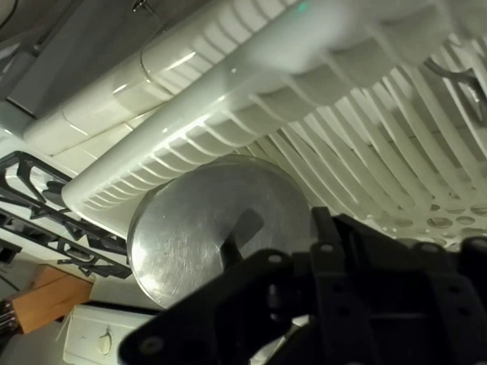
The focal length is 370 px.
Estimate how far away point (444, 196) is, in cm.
31.0
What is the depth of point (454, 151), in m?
0.266
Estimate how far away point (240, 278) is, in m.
0.108
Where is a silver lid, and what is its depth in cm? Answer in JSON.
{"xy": [177, 232], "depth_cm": 29.5}
